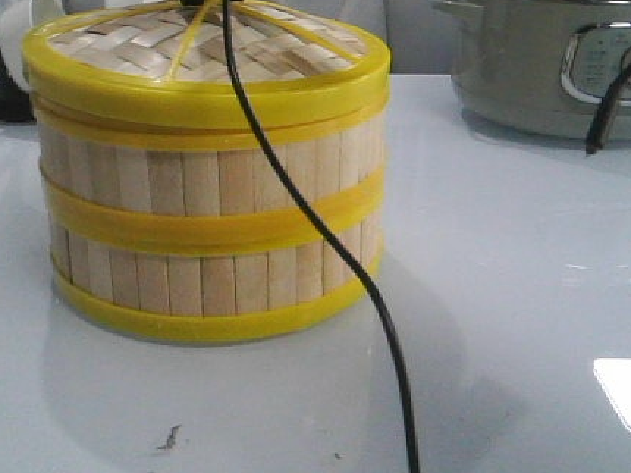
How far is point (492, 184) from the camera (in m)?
0.616
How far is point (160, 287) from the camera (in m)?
0.390
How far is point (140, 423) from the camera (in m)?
0.347
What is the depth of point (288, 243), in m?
0.387
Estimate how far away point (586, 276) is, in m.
0.472
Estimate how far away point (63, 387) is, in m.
0.373
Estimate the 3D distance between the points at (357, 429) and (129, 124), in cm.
18.4
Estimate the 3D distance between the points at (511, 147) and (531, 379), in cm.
37.8
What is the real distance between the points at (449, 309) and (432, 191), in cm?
18.5
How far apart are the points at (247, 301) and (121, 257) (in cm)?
7.3
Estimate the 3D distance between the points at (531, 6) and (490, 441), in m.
0.455
